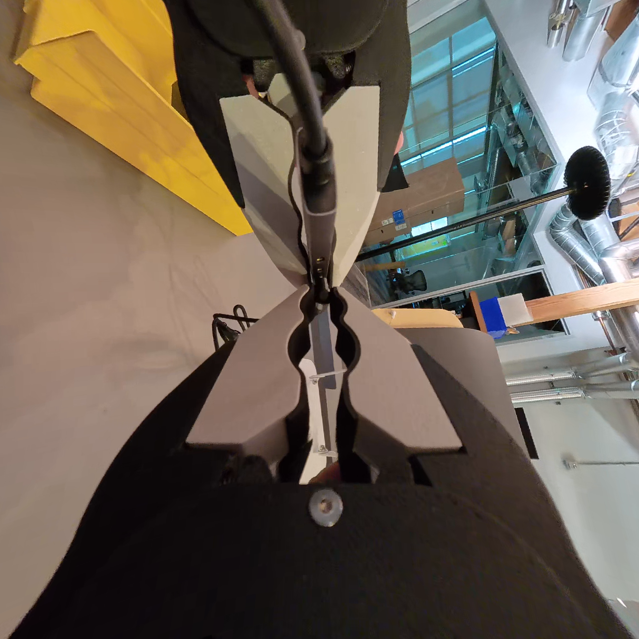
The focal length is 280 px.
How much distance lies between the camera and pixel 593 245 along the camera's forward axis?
2.911 meters

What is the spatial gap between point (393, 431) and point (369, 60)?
0.137 metres

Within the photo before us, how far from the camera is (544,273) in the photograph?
3592mm

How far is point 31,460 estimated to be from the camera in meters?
0.198

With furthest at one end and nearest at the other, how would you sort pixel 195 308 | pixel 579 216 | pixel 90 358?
1. pixel 579 216
2. pixel 195 308
3. pixel 90 358

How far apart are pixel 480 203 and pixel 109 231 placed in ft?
18.653

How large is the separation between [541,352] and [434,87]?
4684mm

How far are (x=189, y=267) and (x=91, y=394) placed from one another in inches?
7.32

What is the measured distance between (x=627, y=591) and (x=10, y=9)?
5.733 metres

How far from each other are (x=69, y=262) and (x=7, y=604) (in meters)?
0.237

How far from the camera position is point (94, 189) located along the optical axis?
0.278 m

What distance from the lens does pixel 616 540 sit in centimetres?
320.0

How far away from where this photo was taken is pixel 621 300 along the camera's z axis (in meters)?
2.187

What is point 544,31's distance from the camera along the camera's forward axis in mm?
3032

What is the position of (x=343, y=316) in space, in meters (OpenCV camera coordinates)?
(0.010, -0.001, 0.110)

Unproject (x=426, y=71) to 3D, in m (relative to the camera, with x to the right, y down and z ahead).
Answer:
(1.756, -4.061, 4.478)

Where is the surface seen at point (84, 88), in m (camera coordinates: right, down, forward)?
(-0.200, -0.197, 0.238)

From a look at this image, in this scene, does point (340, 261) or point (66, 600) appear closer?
point (66, 600)

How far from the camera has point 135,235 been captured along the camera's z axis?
307 mm

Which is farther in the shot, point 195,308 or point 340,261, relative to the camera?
point 195,308

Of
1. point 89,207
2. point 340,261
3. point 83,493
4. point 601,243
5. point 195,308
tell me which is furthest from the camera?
point 601,243

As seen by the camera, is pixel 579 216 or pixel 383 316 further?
pixel 579 216

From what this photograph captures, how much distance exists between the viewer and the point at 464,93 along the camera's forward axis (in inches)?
190.27
